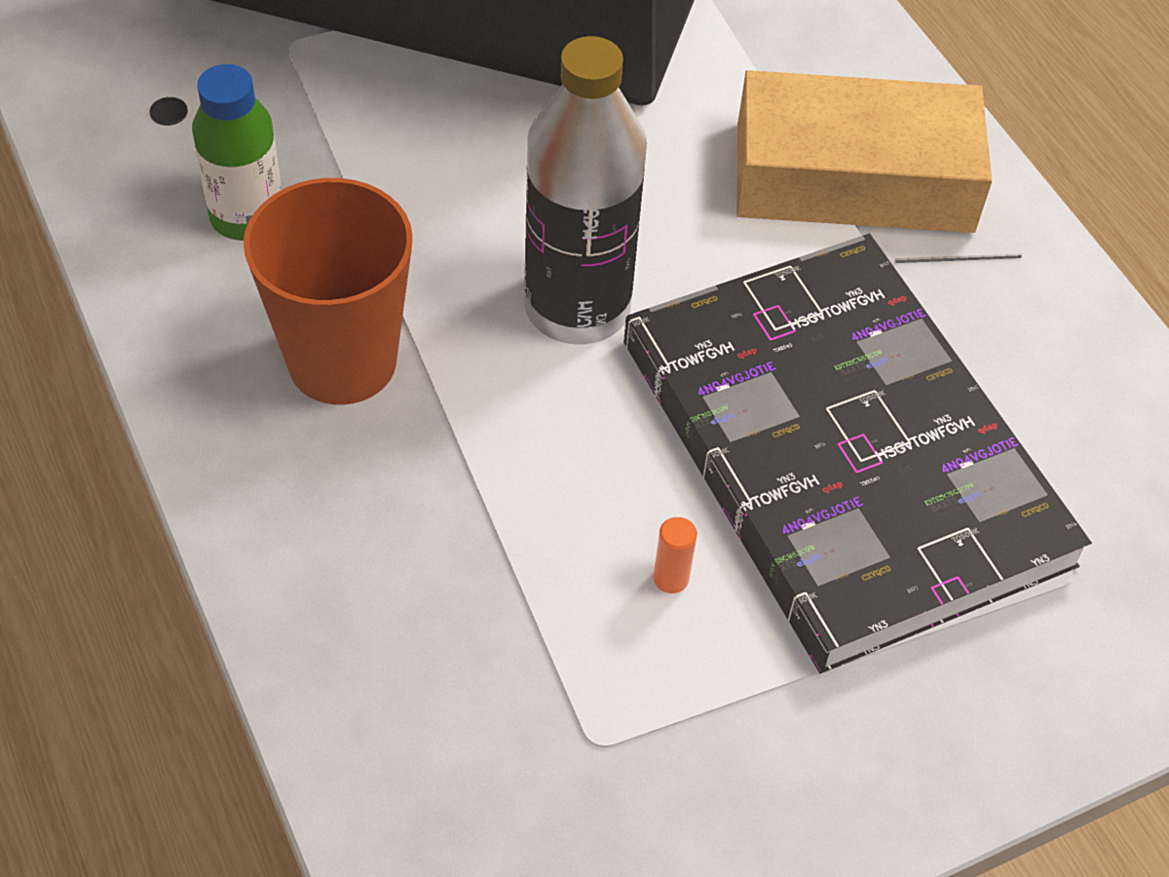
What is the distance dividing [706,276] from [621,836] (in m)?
0.349

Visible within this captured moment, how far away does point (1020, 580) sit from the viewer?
922 mm

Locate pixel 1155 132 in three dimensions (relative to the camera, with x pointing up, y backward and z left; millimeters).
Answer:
(351, -2050, -655)

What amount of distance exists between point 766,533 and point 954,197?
0.261m

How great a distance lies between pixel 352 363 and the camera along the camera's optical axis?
0.946 m

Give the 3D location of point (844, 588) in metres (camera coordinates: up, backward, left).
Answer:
(-0.075, -0.898, -0.130)

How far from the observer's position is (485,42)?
3.627ft

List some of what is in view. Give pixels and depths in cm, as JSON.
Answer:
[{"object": "cup", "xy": [332, 262], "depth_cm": 98.0}]

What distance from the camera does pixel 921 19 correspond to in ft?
7.032

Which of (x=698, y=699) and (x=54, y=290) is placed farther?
(x=54, y=290)

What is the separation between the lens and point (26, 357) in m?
1.802

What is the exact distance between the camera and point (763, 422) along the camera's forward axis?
3.132 feet

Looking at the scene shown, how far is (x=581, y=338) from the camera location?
1.006m

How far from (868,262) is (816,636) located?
0.247m

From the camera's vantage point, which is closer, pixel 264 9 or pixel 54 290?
pixel 264 9

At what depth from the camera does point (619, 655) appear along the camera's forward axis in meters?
0.898

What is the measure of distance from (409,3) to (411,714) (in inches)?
17.88

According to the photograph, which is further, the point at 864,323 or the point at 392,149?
the point at 392,149
